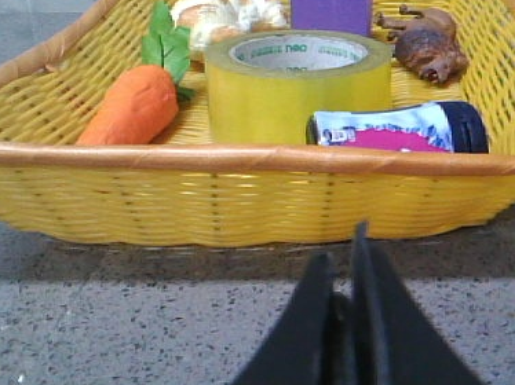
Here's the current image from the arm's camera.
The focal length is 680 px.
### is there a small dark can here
Yes.

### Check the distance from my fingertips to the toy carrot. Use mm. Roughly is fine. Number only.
295

